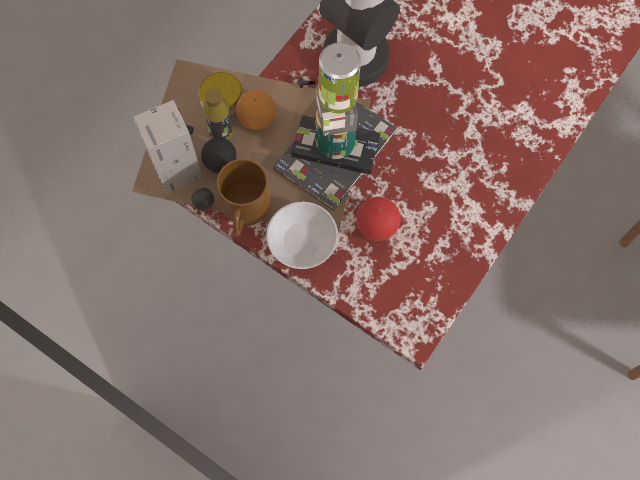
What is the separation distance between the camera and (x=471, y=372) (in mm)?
2363

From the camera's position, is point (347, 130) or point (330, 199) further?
point (330, 199)

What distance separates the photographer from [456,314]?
157.2 centimetres

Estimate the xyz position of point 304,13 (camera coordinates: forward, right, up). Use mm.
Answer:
(2741, -49, 711)

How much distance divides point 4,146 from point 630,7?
176.8cm

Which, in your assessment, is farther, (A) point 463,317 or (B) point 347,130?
(A) point 463,317

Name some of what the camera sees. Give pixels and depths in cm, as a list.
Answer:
- bottle [217,115]: 158.6 cm
- bowl [302,235]: 161.7 cm

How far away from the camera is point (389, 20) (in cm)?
158.3

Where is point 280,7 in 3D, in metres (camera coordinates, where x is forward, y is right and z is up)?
(2.748, -0.124, 0.731)

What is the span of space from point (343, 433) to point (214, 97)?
1099mm

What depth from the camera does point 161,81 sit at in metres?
2.658

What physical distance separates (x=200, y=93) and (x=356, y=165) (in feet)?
1.096

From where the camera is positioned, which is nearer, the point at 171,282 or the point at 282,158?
the point at 282,158

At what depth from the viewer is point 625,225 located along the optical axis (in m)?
2.508

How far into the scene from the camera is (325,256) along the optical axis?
5.190 ft

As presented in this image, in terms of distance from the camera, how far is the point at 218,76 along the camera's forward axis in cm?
169.3

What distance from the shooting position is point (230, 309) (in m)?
2.418

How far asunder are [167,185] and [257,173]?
6.73 inches
